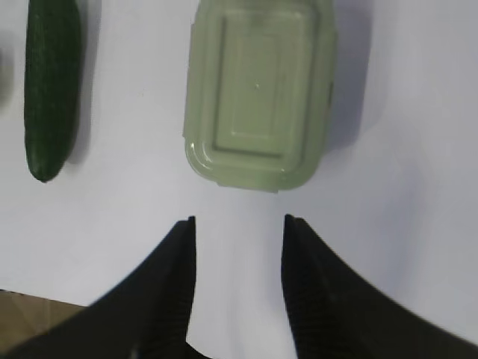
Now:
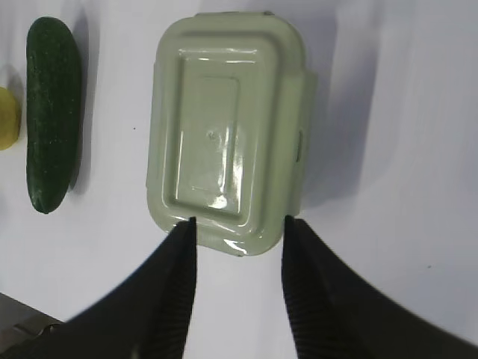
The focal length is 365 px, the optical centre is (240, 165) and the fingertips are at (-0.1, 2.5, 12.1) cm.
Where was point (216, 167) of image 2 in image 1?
[259, 114]
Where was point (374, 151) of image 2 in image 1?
[372, 102]
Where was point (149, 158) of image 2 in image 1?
[188, 111]
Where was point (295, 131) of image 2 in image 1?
[327, 82]
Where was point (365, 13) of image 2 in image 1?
out of view
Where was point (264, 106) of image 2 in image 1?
[304, 60]
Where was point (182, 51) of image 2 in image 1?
[226, 12]
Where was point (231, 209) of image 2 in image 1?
[273, 150]
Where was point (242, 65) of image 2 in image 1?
[282, 24]
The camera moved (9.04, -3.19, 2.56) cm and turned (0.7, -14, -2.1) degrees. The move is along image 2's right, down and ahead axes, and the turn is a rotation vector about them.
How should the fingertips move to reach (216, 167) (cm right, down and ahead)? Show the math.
Same point in image 1: (259, 114)
Lens distortion: small
Corrected for the turn = (259, 114) rotated by (-0.7, 14, 2.1) degrees = (353, 119)
Parallax in x = 353 - 216 = 137 px
Pixels from centre = 353 - 240 = 113 px
Depth = (focal length * move right - pixels from centre * move ahead) / parallax = (365 * 9.04 - 113 * 2.56) / 137 = (3299.6 - 289.28) / 137 = 3010.32 / 137 = 22.0 cm
Right of the camera = (x - centre x) * depth / focal length = (216 - 240) * 22.0 / 365 = -1.4 cm
Down from the camera = (y - centre y) * depth / focal length = (167 - 165) * 22.0 / 365 = 0.1 cm
From the fingertips = (right, down, depth) - fingertips = (-1.4, 0.1, 22.0) - (-0.1, 2.5, 12.1) = (-1.3, -2.4, 9.9) cm
Would the fingertips close on that exact spot? no
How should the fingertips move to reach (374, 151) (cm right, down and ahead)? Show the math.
Same point in image 1: (372, 102)
Lens distortion: small
Corrected for the turn = (372, 102) rotated by (-0.7, 14, 2.1) degrees = (487, 106)
Parallax in x = 487 - 374 = 113 px
Pixels from centre = 487 - 240 = 247 px
Depth = (focal length * move right - pixels from centre * move ahead) / parallax = (365 * 9.04 - 247 * 2.56) / 113 = (3299.6 - 632.32) / 113 = 2667.28 / 113 = 23.6 cm
Right of the camera = (x - centre x) * depth / focal length = (374 - 240) * 23.6 / 365 = 8.7 cm
Down from the camera = (y - centre y) * depth / focal length = (151 - 165) * 23.6 / 365 = -0.9 cm
From the fingertips = (right, down, depth) - fingertips = (8.7, -0.9, 23.6) - (-0.1, 2.5, 12.1) = (8.8, -3.4, 11.5) cm
Would the fingertips close on that exact spot? no
